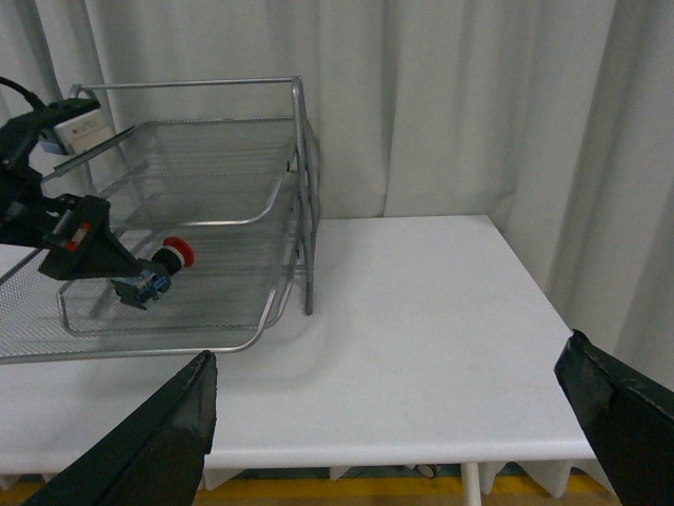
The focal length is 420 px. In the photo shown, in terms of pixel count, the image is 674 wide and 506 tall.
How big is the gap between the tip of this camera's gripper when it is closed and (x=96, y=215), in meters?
0.295

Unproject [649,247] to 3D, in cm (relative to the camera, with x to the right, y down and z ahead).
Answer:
(49.6, -1.8, 66.1)

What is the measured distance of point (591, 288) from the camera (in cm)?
76.2

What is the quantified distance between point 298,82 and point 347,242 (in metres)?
0.265

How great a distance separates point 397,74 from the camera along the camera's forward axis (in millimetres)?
617

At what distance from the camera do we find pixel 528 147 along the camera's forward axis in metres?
0.663

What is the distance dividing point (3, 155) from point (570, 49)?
0.654m

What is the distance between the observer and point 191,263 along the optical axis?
443mm

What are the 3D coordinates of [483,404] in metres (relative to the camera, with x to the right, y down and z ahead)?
(0.143, 0.143, 0.409)

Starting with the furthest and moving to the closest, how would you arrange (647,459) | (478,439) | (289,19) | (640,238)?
(640,238) → (289,19) → (478,439) → (647,459)

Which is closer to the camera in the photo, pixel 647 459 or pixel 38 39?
pixel 647 459

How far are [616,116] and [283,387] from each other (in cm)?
64.6

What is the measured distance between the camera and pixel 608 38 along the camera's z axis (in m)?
0.569

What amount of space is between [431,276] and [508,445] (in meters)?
0.270

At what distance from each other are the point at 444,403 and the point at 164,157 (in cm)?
55.2

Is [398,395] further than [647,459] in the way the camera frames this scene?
Yes

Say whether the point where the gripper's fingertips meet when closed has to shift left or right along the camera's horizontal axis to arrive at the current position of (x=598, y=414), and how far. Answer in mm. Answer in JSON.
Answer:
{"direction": "right", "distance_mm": 46}

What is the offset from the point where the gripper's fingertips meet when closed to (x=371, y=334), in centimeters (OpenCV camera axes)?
(3.2, 6.8, 40.0)

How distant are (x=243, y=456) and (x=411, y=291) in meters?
0.303

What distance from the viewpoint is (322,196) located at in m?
0.724

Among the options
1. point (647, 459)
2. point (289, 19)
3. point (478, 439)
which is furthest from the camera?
point (289, 19)

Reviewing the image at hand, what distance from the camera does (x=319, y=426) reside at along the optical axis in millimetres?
392

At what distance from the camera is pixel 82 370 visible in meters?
0.456

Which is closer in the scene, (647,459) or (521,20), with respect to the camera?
(647,459)

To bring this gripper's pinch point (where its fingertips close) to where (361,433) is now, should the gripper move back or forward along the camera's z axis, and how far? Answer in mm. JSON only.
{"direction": "forward", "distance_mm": 285}

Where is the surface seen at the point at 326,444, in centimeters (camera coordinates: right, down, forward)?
(-1.0, 16.8, 37.6)

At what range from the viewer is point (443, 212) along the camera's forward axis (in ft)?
2.479
